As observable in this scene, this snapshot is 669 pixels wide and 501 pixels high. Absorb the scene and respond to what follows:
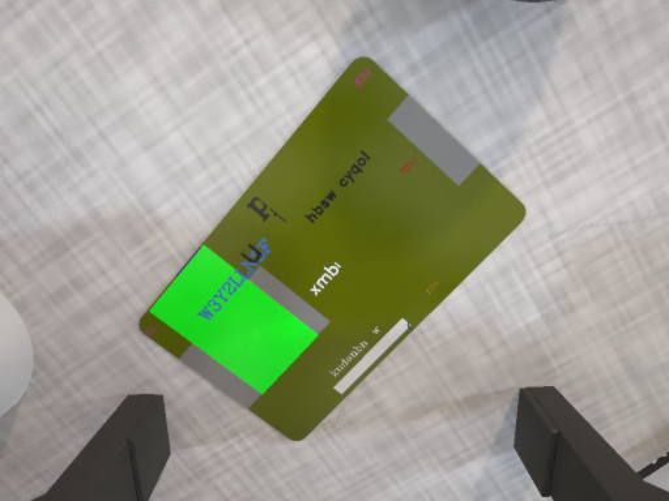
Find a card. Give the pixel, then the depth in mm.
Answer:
(332,255), 112 mm

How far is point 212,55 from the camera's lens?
0.101 m

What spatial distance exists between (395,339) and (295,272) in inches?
1.22

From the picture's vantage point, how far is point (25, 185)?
108 mm

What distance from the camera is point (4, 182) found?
4.26 inches

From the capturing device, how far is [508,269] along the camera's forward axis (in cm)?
11.5

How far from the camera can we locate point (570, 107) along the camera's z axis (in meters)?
0.104

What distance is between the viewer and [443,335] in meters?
0.119

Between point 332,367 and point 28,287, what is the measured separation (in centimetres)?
7.9

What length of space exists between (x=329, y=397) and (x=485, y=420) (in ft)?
0.141

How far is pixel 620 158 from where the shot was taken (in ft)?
0.352

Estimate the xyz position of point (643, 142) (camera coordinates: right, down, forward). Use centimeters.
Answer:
(7.1, -2.5, 10.6)

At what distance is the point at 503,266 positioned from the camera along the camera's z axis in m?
0.114

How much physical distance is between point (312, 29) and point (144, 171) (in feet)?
0.163

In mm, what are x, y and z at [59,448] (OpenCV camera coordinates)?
(-76, 54, 128)
